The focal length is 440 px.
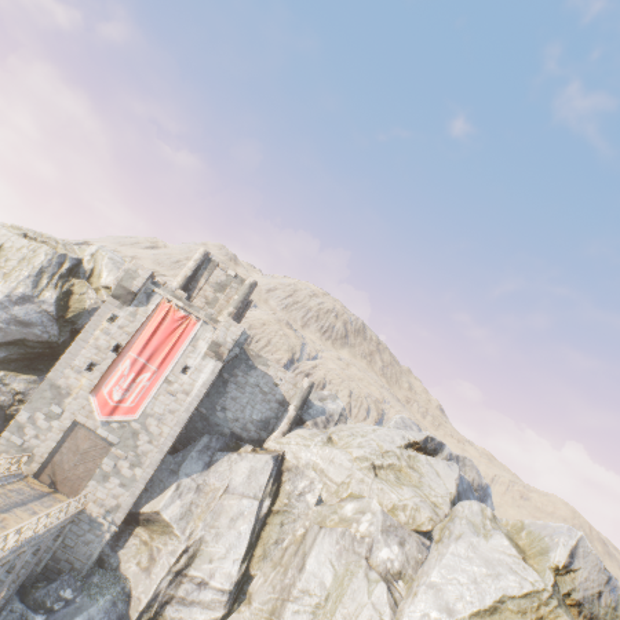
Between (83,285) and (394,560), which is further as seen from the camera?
(83,285)

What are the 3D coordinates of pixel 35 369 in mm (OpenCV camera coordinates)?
(-18689, 4197, 30066)

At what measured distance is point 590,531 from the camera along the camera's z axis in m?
65.7

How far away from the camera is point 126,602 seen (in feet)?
78.9

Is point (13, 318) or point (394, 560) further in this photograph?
point (13, 318)

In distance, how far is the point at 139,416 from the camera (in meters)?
28.8

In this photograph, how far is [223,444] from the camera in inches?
1254

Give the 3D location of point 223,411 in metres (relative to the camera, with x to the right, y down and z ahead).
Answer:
(-6.42, 7.69, 32.77)

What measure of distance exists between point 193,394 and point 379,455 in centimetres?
1358

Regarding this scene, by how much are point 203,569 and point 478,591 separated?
15099 millimetres

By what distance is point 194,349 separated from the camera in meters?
30.6

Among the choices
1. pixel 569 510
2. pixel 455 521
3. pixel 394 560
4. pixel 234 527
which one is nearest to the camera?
pixel 394 560

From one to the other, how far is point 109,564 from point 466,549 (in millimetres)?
20651

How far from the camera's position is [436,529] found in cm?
2508

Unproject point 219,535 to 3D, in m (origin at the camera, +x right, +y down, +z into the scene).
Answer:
(-5.50, 13.86, 26.55)

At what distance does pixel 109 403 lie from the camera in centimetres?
2840

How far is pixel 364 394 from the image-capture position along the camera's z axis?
70.4m

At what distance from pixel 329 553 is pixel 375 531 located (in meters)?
2.75

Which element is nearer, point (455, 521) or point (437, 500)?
point (455, 521)

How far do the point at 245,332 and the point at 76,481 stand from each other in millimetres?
14118

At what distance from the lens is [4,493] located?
22.1 m

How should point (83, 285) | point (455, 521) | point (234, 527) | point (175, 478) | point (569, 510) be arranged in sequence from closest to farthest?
point (455, 521)
point (234, 527)
point (175, 478)
point (83, 285)
point (569, 510)

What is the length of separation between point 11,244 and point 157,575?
25.3m
